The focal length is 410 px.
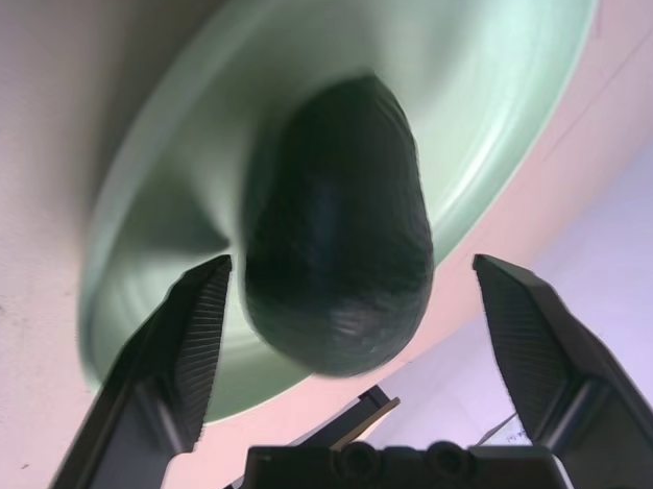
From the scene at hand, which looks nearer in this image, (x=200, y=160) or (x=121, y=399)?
(x=121, y=399)

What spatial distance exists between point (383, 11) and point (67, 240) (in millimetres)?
97

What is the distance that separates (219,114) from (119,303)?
67mm

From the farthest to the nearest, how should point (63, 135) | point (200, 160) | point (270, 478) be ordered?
point (200, 160)
point (63, 135)
point (270, 478)

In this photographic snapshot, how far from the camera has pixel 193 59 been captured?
0.087 metres

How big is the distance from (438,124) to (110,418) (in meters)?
0.141

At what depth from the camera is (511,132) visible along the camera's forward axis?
0.189m

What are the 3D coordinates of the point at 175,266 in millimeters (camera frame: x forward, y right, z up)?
(128, -47, -7)

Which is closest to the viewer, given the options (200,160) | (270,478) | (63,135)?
(270,478)

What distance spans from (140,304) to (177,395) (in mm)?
58

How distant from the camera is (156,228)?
0.113 metres

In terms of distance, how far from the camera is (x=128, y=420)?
0.072 m

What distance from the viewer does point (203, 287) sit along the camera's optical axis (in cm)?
10.1

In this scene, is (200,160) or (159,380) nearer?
(159,380)

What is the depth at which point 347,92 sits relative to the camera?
111 millimetres

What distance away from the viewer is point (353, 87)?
112mm

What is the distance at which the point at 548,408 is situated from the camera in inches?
3.24

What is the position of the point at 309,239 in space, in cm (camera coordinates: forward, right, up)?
(10.5, -0.4, 0.1)

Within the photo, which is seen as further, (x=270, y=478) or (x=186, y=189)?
(x=186, y=189)

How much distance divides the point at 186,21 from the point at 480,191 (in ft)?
0.562

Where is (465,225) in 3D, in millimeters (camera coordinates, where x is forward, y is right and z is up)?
(226, 76, 10)

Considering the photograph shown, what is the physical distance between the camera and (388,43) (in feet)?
0.371

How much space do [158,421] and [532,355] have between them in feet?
0.263
